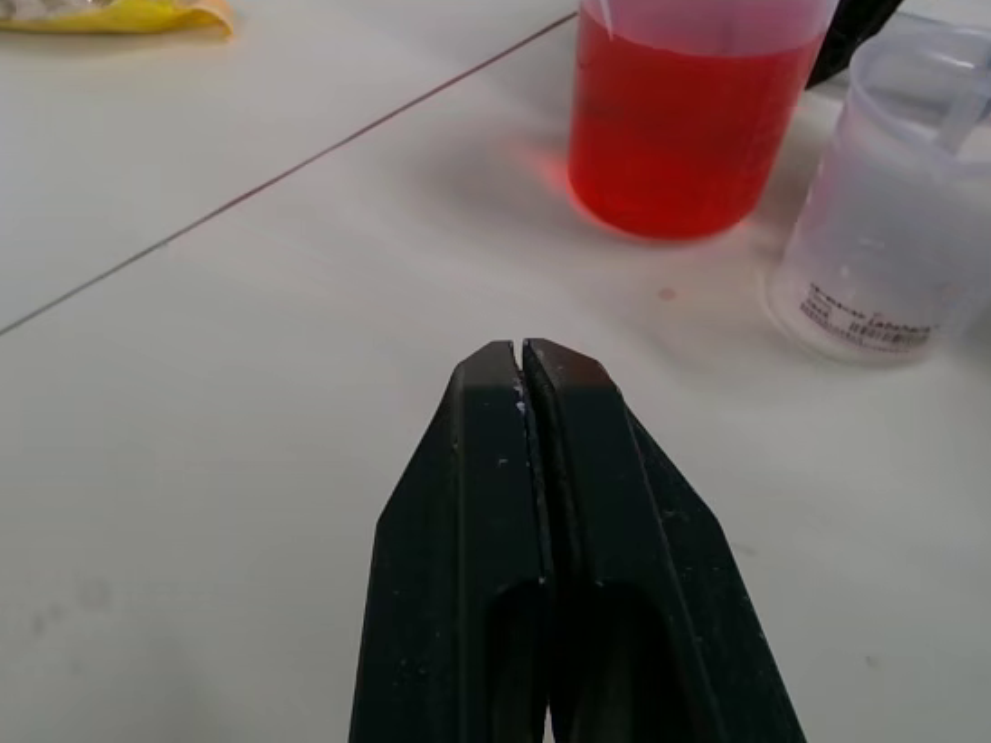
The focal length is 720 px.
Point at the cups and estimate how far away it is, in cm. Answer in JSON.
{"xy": [910, 217], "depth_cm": 20.8}
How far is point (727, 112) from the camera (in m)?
0.240
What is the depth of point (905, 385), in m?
0.239
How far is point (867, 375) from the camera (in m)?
0.243
